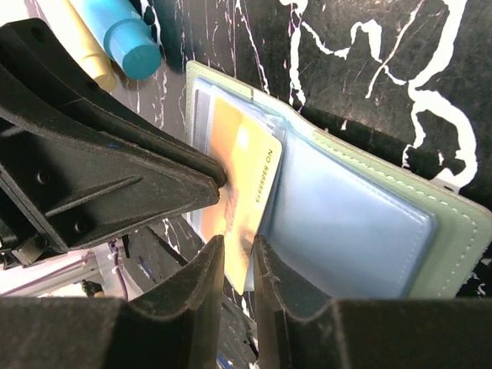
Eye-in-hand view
Input: Tell me the name of whichever is farther from the gripper's fingertips, the grey-green bifold card holder @ (360, 225) or the blue cylinder.
Output: The blue cylinder
Input: If the grey-green bifold card holder @ (360, 225) is your reference, is the orange credit card up or down in this image?
Output: Up
Input: Moving the orange credit card toward the grey-green bifold card holder @ (360, 225): is that a move to the left or to the right in this view?
Output: Right
